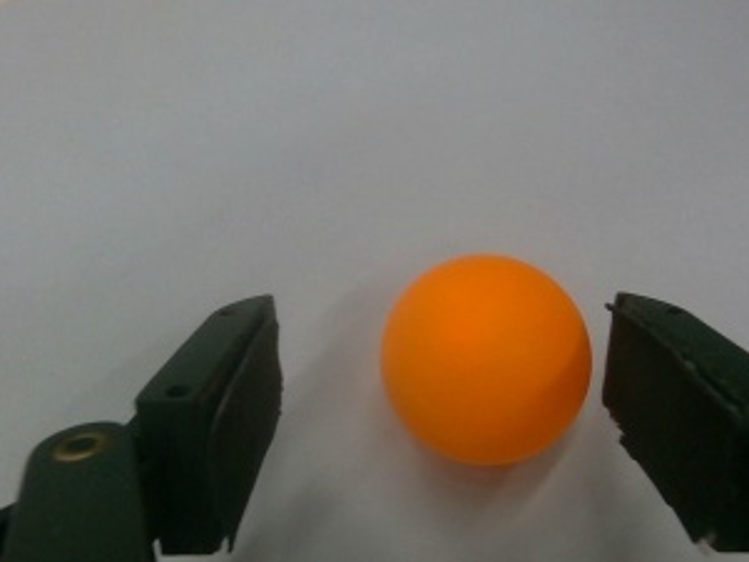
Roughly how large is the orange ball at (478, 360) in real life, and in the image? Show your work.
Actual size ≈ 3.7 cm
Edges: (381, 360), (590, 360)
Size in pixels = 590 - 381 = 209 px
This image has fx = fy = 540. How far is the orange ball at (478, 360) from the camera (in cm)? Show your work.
Depth = focal length * actual size / size in pixels = 540 * 3.7 / 209 = 9.6 cm
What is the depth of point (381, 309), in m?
0.132
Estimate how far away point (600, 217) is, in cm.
15.7
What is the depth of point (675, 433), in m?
0.076
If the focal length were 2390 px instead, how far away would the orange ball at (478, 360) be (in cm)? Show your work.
Depth = focal length * actual size / size in pixels = 2390 * 3.7 / 209 = 42.3 cm
